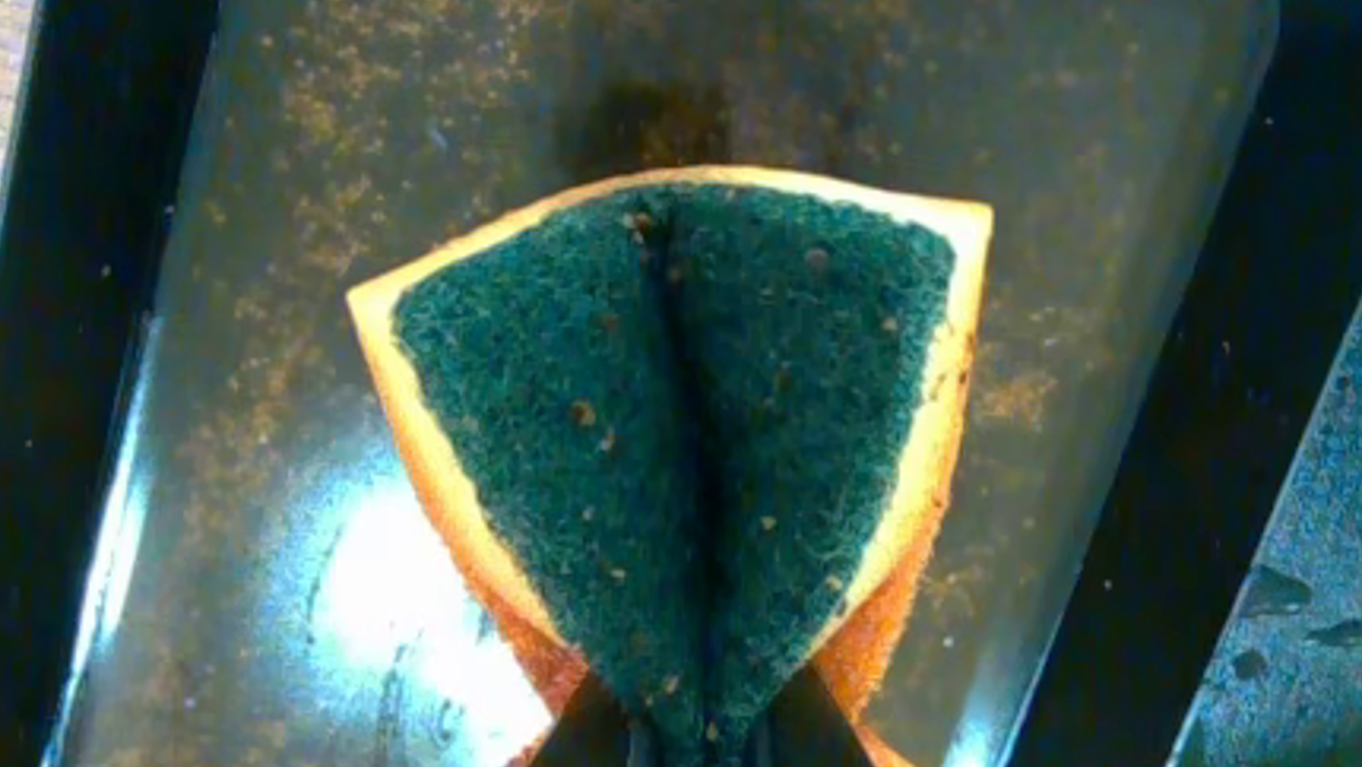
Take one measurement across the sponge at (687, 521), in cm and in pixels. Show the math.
True size ≈ 4.3 cm
Edges: (495, 614), (964, 389)
Size in the image = √((964 − 495)² + (614 − 389)²) = 520 px
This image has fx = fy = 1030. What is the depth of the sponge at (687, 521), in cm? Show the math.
Depth = focal length × true size ÷ size in the image = 1030 × 4.3 ÷ 520 = 8.5 cm
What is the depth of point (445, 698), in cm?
19.0
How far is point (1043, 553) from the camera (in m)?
0.192
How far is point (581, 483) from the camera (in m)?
0.081
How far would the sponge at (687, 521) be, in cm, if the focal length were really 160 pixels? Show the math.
Depth = focal length × true size ÷ size in the image = 160 × 4.3 ÷ 520 = 1.3 cm
